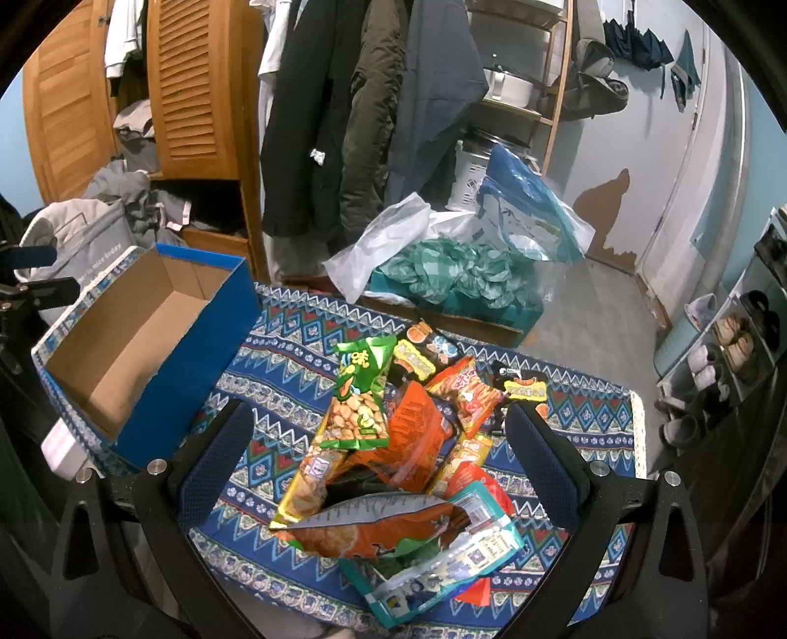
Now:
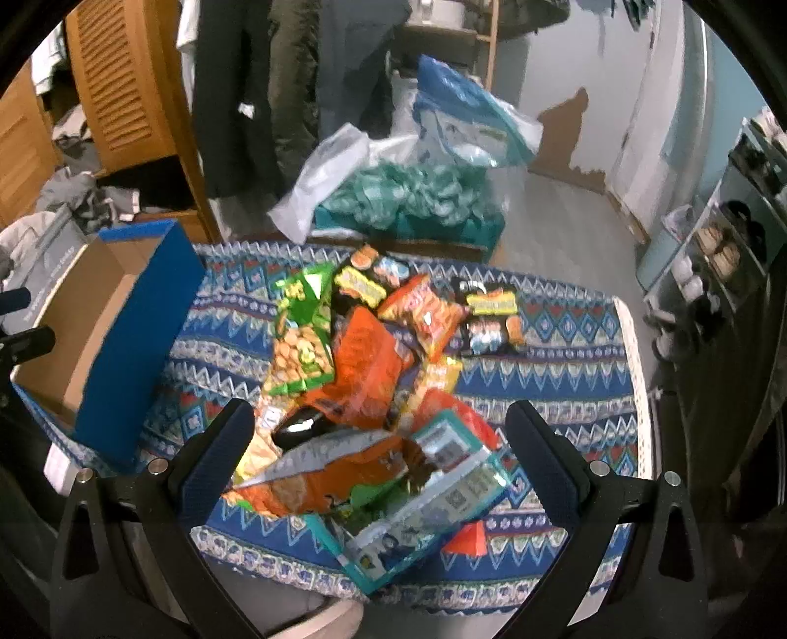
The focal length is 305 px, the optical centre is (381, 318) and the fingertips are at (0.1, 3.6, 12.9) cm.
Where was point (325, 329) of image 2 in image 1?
[380, 395]
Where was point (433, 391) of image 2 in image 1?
[467, 463]
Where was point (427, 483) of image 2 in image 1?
[454, 541]
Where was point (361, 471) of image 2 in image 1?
[412, 528]
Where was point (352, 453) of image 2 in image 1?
[406, 513]
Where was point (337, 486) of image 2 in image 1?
[386, 538]
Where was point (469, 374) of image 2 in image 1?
[495, 450]
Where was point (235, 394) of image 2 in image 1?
[281, 438]
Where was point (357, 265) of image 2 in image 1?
[412, 339]
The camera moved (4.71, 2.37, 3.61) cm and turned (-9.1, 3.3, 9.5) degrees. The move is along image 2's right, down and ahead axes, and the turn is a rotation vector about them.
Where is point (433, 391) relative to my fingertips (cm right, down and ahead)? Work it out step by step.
In image 1: (467, 463)
Lens distortion: too large to triangulate
Depth by eye: about 28.4 cm
Right of the camera: about 5.1 cm
Down from the camera: about 7.0 cm
Offset = (right, down, depth) - fingertips = (5.1, 7.0, 28.4) - (0.1, 3.6, 12.9) = (5.0, 3.4, 15.5) cm
Between the fingers? no
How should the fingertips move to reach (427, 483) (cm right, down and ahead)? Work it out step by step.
In image 1: (454, 541)
Lens distortion: too large to triangulate
Depth by eye: about 20.9 cm
Right of the camera: about 3.6 cm
Down from the camera: about 12.9 cm
Offset = (right, down, depth) - fingertips = (3.6, 12.9, 20.9) - (0.1, 3.6, 12.9) = (3.5, 9.3, 8.0) cm
Between the fingers? no
